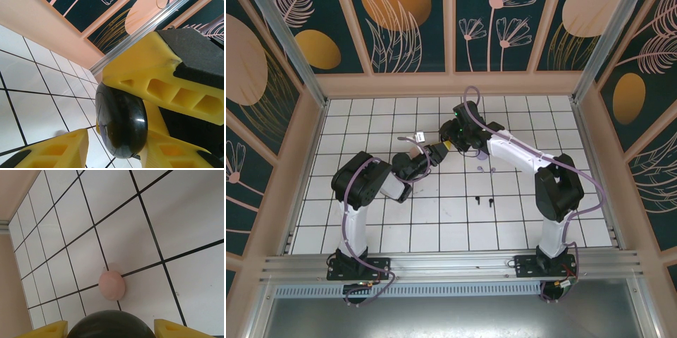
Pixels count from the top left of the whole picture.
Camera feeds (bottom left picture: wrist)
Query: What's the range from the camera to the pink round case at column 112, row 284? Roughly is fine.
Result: Close to 27 centimetres.
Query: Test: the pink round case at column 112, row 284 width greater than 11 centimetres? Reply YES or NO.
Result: NO
